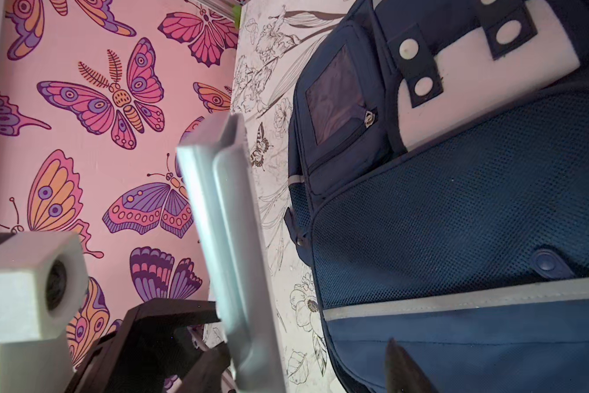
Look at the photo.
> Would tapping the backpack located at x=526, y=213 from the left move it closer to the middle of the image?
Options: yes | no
no
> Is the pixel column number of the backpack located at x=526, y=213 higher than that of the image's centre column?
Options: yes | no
yes
